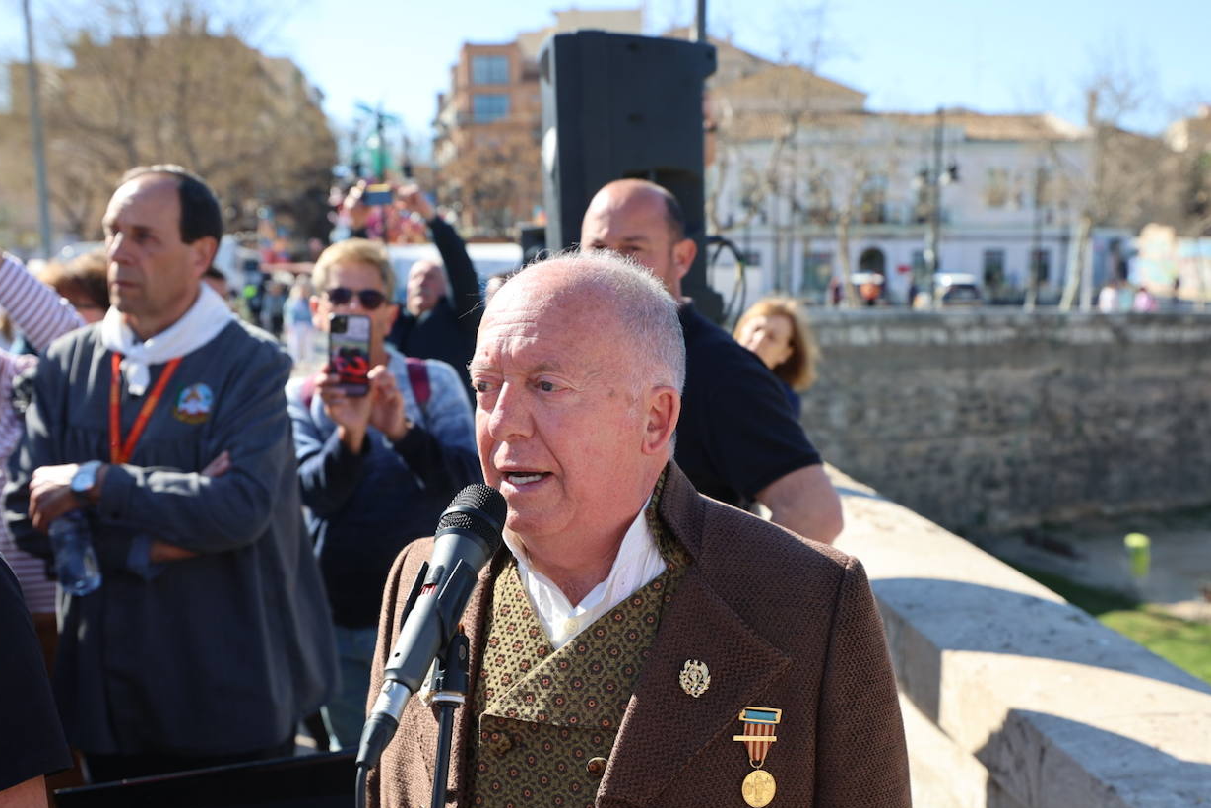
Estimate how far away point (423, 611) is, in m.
1.269
